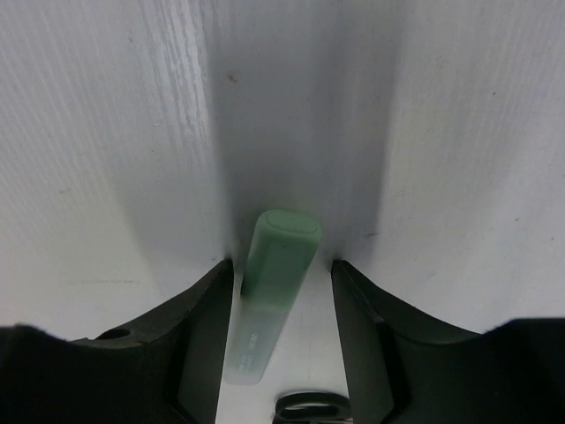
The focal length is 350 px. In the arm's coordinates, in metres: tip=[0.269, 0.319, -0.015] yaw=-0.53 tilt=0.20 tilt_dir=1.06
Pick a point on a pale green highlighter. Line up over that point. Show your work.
Pale green highlighter: at (274, 275)
Going straight down, the gripper lands at: (282, 268)
Offset right in the image ≈ -0.003 m
Offset up in the image ≈ 0.012 m (measured parallel to the ground, though from here the point appears below the landing spot)
Image right, in the arm's axes = (cos(yaw), sin(yaw)) = (cos(-0.53), sin(-0.53)) = (0.863, -0.506)
Image up, in the arm's axes = (-sin(yaw), cos(yaw)) = (0.506, 0.863)
Move = offset right * image right + offset up * image up = -0.003 * (0.863, -0.506) + 0.012 * (0.506, 0.863) = (0.003, 0.012) m
New position = tip + move = (0.269, 0.319) + (0.003, 0.012) = (0.272, 0.331) m
Length of the move = sqrt(0.003^2 + 0.012^2) = 0.012 m
Lined up before the move (within 0.02 m)? 0.012 < 0.02, so yes
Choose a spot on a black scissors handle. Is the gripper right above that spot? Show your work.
Black scissors handle: at (309, 407)
Going straight down, the gripper lands at: (282, 268)
Offset right in the image ≈ 0.016 m
Offset up in the image ≈ -0.126 m
Image right, in the arm's axes = (cos(yaw), sin(yaw)) = (cos(-0.53), sin(-0.53)) = (0.863, -0.506)
Image up, in the arm's axes = (-sin(yaw), cos(yaw)) = (0.506, 0.863)
Move = offset right * image right + offset up * image up = 0.016 * (0.863, -0.506) + (-0.126) * (0.506, 0.863) = (-0.050, -0.117) m
New position = tip + move = (0.269, 0.319) + (-0.050, -0.117) = (0.219, 0.202) m
Length of the move = sqrt((-0.050)^2 + (-0.117)^2) = 0.127 m
Lined up (within 0.02 m)? 0.127 >= 0.02, so no
